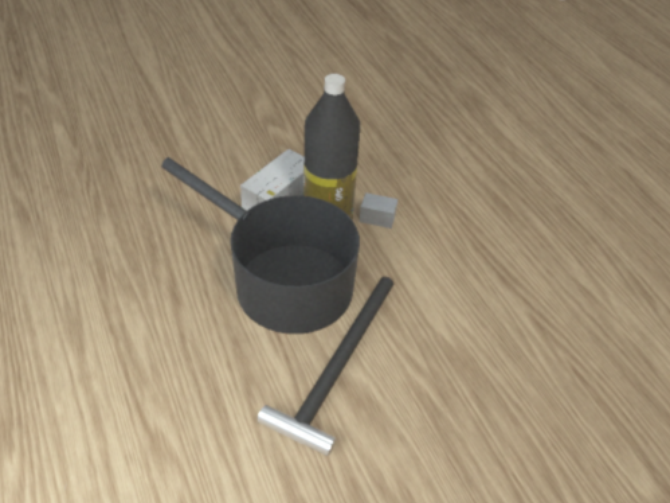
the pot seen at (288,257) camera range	1.238 metres
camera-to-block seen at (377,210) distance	1.279 metres
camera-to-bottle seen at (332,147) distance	1.106 metres
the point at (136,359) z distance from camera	1.084 metres
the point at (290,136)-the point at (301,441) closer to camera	The point at (301,441)
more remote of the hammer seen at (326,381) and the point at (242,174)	The point at (242,174)
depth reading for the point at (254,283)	1.065 metres
